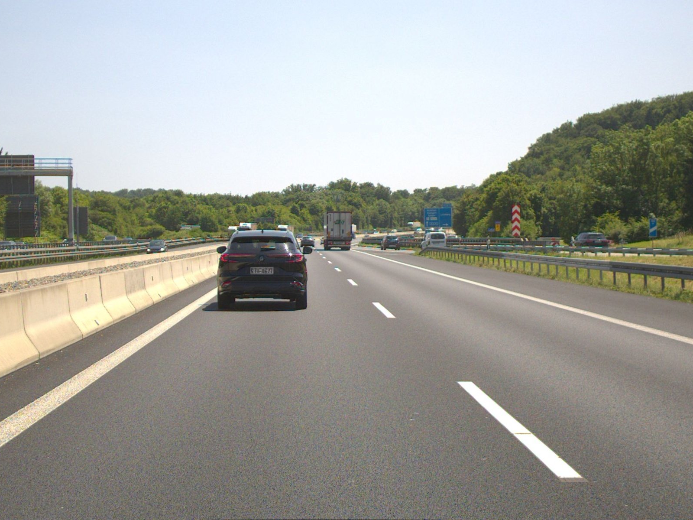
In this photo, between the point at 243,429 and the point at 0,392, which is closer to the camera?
the point at 243,429

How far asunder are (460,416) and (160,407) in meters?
2.62

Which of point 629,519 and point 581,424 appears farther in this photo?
point 581,424

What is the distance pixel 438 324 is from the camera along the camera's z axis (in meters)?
24.5

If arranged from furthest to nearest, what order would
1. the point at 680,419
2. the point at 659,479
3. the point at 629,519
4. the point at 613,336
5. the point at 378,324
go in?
1. the point at 378,324
2. the point at 613,336
3. the point at 680,419
4. the point at 659,479
5. the point at 629,519

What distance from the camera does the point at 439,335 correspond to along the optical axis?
21877mm

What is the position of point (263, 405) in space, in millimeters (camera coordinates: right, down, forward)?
(-719, 1261, 12941)

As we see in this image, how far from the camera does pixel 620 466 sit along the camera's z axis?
978 cm

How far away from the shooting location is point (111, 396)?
13.7 meters

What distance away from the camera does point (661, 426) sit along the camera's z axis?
1181 centimetres

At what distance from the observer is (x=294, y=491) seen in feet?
28.7

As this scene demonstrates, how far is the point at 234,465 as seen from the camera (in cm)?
965

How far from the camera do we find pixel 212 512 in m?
8.03

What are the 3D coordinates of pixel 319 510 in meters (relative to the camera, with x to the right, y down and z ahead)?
(-0.15, 1.35, 8.05)

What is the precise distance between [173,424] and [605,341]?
1032 centimetres

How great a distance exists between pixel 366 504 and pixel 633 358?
1040 centimetres

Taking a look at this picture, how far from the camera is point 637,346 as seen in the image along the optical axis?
19.8 m

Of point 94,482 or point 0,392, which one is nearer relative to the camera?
point 94,482

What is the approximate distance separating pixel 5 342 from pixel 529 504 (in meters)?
8.81

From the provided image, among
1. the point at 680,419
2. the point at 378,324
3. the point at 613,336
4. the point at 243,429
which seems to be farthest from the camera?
the point at 378,324

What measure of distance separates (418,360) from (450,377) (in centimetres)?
157

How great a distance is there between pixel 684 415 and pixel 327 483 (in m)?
4.36

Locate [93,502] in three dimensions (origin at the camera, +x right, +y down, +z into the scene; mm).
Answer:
(-1433, 1363, 8384)
